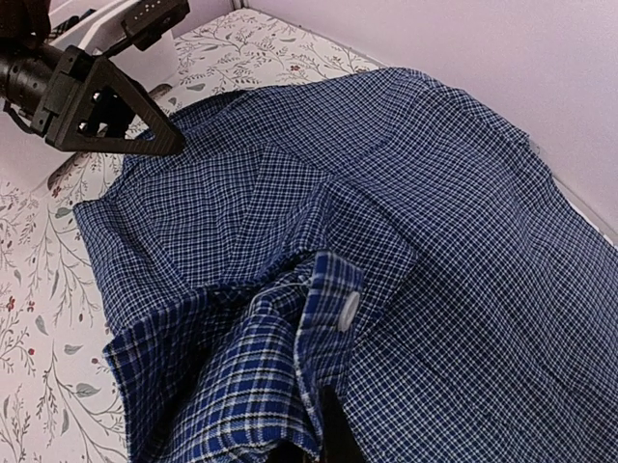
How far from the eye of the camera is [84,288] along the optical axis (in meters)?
0.279

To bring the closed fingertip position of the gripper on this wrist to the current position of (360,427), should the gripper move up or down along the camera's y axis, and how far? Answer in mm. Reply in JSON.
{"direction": "down", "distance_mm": 85}

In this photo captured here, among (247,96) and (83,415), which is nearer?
(83,415)

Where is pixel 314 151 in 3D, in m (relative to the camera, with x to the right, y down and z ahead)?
(0.004, -0.080, 0.333)

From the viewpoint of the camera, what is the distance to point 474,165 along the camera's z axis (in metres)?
0.282

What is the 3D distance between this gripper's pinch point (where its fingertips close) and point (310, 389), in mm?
16

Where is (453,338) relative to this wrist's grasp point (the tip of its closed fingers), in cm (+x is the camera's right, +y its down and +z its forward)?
(10.3, 2.7, 12.4)

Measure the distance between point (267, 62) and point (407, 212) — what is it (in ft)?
1.039

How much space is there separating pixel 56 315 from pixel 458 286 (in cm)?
38.3

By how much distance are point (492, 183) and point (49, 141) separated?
35.3cm

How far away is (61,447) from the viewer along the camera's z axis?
0.647ft

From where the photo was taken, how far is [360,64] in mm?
411

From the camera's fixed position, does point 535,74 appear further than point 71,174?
No

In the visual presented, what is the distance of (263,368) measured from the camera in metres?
0.082

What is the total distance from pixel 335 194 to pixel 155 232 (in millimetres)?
171

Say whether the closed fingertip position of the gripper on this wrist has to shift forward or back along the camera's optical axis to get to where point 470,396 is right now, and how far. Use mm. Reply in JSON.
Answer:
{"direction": "forward", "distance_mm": 102}

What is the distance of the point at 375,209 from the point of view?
27.3 centimetres

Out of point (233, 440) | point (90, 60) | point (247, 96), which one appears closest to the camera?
point (233, 440)

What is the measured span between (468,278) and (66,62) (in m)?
0.325

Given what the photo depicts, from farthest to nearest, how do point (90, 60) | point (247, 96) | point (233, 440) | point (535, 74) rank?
point (247, 96) > point (535, 74) > point (90, 60) > point (233, 440)

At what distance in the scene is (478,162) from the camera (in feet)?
0.936

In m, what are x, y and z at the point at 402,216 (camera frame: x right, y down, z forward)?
(0.076, -0.011, 0.268)

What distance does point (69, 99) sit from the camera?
0.160 m

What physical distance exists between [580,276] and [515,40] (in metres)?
0.237

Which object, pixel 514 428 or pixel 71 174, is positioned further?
pixel 71 174

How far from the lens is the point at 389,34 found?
381 mm

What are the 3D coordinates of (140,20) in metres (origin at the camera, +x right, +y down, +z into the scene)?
(-0.125, -0.154, 0.186)
